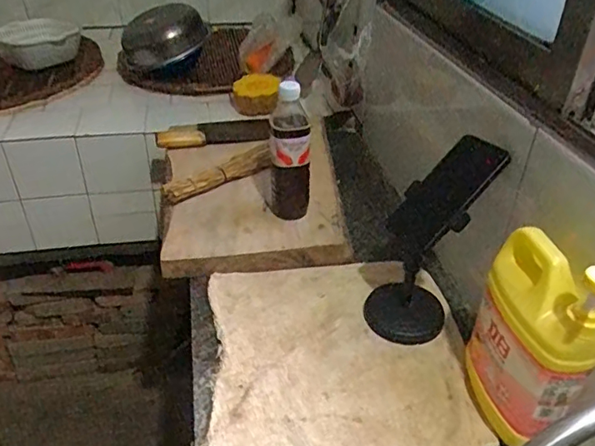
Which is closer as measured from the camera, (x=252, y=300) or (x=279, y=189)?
(x=252, y=300)

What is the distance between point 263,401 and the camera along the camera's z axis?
2.096 feet

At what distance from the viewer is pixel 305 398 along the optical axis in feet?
2.119

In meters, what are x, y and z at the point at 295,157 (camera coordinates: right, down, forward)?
(-0.003, -0.104, 0.842)

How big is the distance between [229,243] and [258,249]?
0.048 metres

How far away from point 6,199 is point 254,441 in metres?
0.949

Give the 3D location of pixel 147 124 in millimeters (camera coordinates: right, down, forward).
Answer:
(-386, -255, 1369)

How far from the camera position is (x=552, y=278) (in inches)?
20.33

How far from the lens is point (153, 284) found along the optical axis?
1.527 m

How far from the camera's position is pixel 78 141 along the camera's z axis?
120.8 centimetres

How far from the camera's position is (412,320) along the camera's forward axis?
75.1 centimetres

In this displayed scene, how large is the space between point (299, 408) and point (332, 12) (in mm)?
1089

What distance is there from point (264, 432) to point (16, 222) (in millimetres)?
971

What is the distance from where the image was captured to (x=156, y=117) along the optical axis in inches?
54.41

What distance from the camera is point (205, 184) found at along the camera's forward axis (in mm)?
975

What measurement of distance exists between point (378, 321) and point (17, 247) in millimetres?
1007

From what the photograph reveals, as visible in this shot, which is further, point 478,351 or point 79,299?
point 79,299

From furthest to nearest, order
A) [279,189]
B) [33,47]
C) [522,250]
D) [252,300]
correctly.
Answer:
1. [33,47]
2. [279,189]
3. [252,300]
4. [522,250]

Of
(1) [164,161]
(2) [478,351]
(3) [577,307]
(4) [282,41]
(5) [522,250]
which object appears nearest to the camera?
(3) [577,307]

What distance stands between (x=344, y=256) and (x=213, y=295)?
0.223m

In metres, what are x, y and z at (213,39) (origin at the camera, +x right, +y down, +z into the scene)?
(-0.220, -0.482, 1.394)

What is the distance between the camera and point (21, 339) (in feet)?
5.127

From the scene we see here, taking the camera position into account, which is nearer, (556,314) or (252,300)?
(556,314)
